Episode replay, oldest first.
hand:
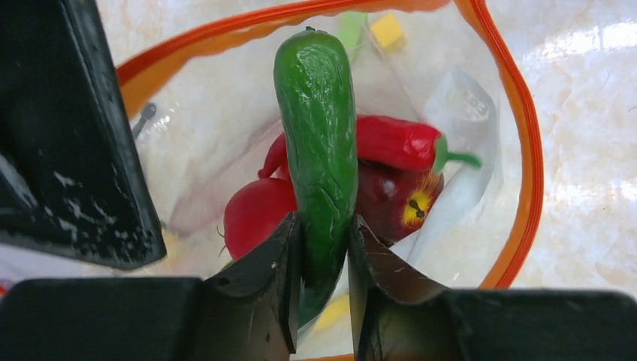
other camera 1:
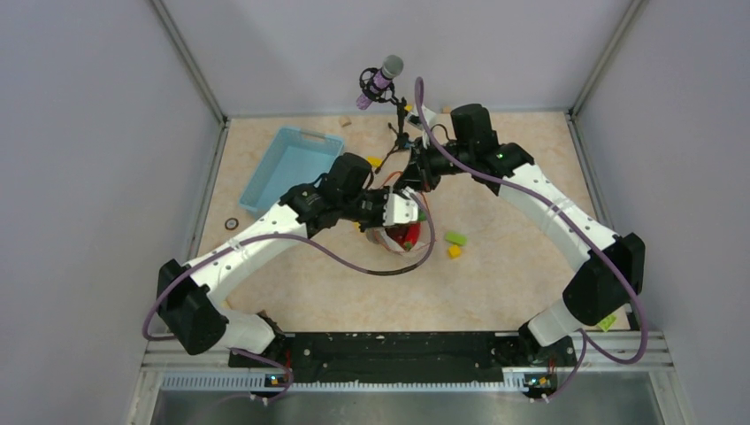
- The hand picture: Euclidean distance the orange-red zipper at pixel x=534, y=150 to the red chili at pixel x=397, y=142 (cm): 19.4
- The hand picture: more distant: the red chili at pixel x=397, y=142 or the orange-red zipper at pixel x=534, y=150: orange-red zipper
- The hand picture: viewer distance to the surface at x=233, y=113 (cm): 39.8
